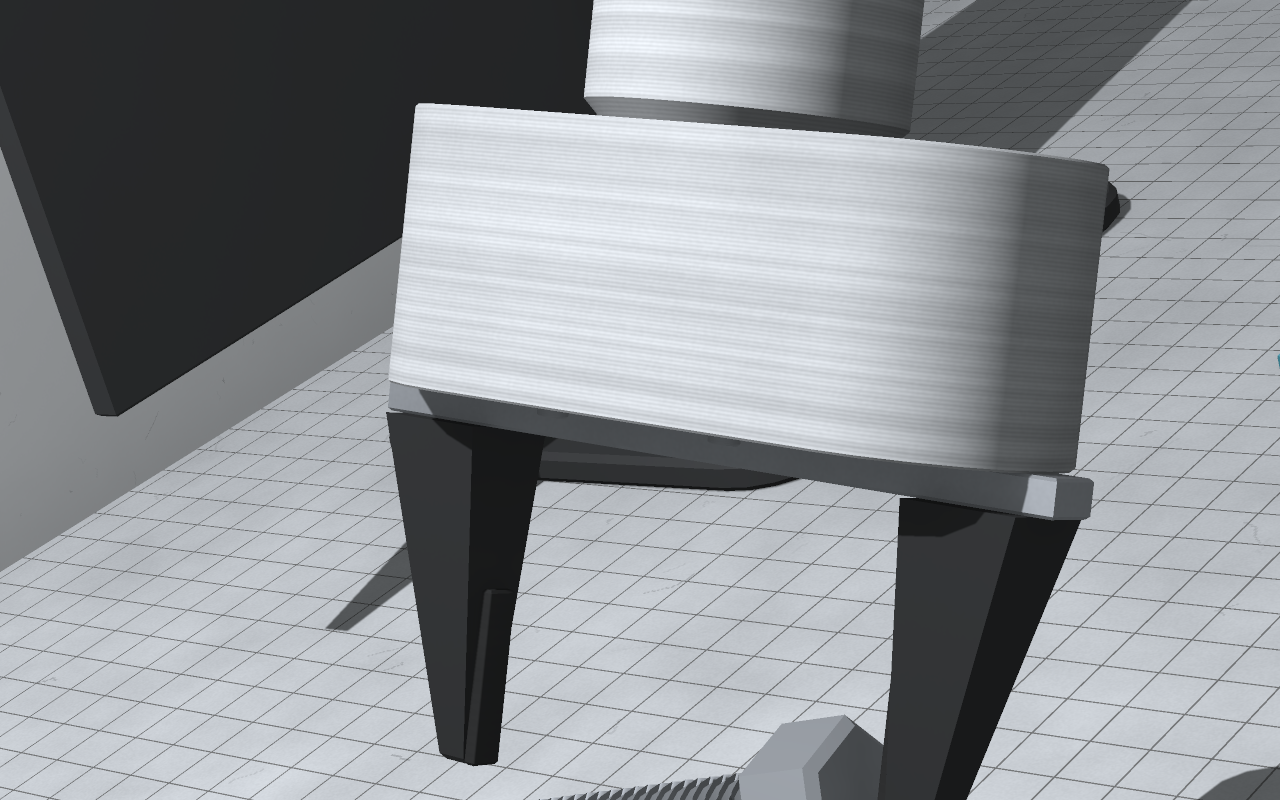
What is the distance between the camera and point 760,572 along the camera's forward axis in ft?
2.635

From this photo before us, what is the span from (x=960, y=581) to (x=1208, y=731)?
25.6 centimetres

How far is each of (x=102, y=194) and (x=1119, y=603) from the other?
0.896ft

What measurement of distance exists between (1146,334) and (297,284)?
0.259 meters

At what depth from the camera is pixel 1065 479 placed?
0.422 meters

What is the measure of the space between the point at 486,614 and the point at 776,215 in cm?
10.0

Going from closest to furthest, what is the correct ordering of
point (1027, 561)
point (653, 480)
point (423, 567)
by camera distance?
point (1027, 561) < point (423, 567) < point (653, 480)

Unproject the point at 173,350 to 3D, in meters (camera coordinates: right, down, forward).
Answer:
(-0.120, -0.013, 0.765)

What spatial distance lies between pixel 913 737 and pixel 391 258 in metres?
0.662

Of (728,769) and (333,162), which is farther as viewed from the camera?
(333,162)

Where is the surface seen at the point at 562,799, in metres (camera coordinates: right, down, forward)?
(-0.013, 0.065, 0.482)

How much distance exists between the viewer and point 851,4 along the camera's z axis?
1.444 feet

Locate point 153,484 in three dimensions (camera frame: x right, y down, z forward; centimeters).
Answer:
(-16.2, 2.8, 99.0)

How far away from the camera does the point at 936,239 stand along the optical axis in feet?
1.363

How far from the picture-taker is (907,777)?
43.5 centimetres

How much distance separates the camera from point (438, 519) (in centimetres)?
49.3

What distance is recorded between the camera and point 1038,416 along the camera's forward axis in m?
0.424

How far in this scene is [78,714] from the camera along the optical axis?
83.4cm

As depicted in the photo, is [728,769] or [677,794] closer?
[677,794]

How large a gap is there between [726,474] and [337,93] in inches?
6.18

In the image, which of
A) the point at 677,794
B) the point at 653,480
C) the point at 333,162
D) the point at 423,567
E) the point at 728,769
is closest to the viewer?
the point at 677,794

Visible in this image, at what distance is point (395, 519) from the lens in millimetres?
906
